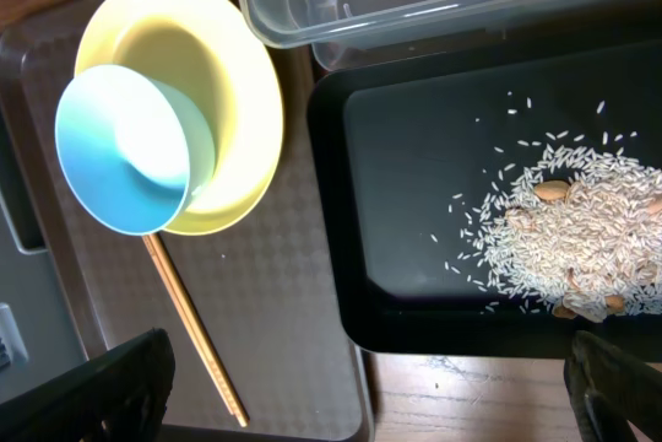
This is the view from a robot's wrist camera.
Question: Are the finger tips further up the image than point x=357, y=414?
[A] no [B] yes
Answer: B

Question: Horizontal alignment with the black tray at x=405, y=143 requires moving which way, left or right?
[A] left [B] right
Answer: B

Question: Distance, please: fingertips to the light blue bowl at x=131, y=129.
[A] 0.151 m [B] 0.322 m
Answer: B

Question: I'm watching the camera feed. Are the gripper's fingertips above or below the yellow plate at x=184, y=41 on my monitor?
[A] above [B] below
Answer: B

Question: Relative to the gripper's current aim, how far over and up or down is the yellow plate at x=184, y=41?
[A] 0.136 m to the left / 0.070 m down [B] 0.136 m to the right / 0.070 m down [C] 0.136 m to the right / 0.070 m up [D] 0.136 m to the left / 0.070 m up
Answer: D

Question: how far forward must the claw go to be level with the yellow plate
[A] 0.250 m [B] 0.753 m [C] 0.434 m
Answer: A

